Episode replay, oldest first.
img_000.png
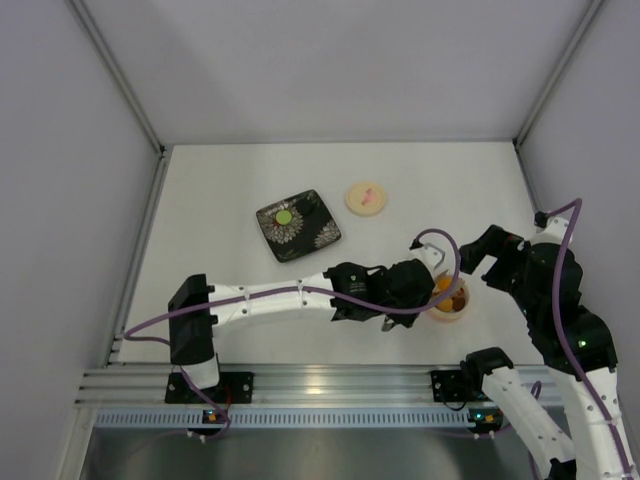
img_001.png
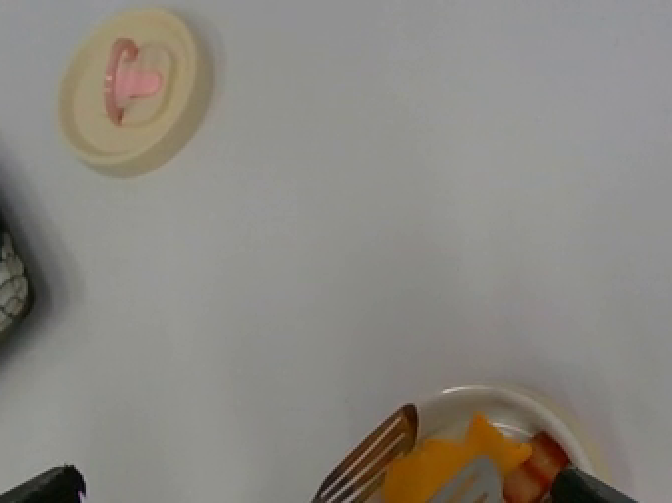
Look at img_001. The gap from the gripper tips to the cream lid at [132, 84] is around 0.44m.
